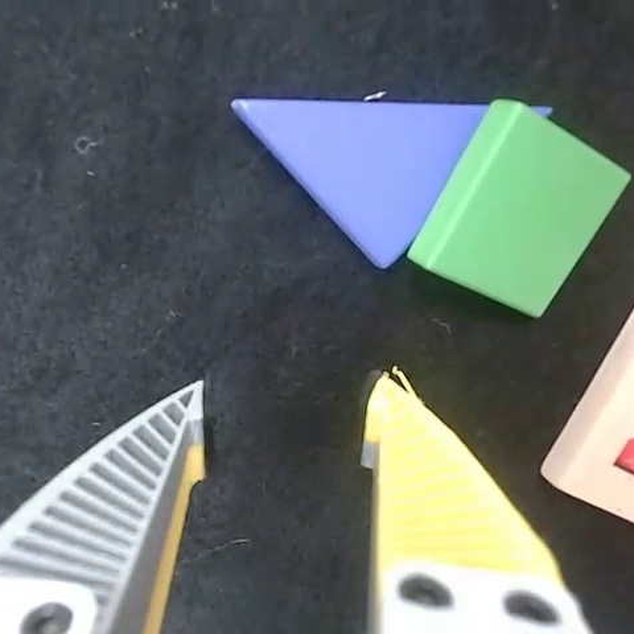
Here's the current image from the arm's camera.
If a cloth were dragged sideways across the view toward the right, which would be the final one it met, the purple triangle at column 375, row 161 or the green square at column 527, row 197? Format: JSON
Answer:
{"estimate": "the green square"}
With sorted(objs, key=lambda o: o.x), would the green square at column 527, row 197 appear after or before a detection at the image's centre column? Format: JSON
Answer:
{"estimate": "after"}
